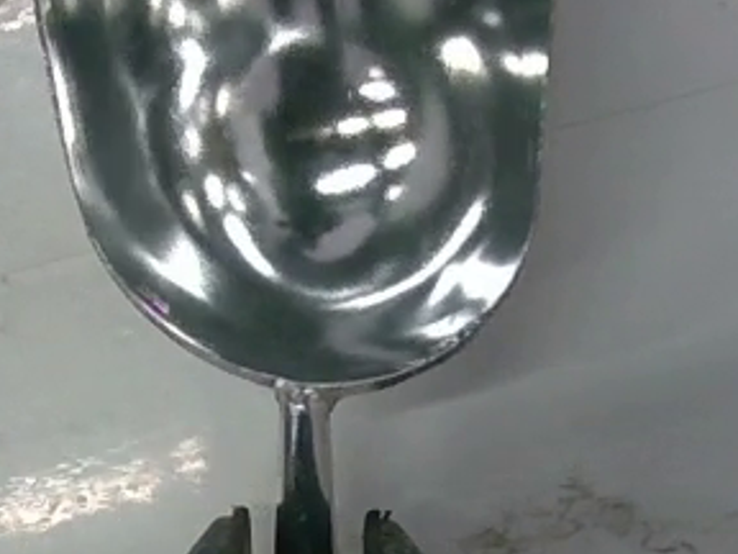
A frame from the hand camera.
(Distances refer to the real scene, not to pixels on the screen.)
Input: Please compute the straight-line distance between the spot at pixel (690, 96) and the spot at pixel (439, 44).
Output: 5.7 centimeters
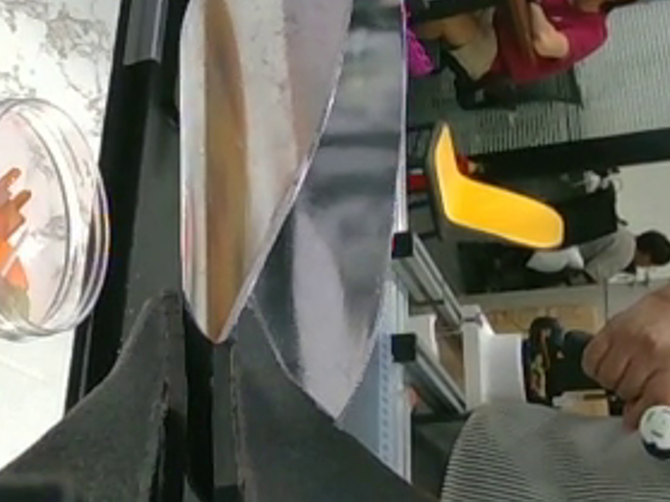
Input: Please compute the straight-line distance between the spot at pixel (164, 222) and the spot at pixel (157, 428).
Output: 44.3 centimeters
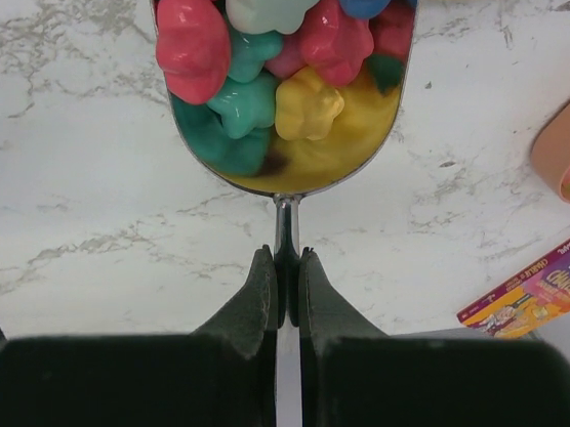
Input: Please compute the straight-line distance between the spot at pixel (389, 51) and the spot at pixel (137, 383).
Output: 10.0 centimeters
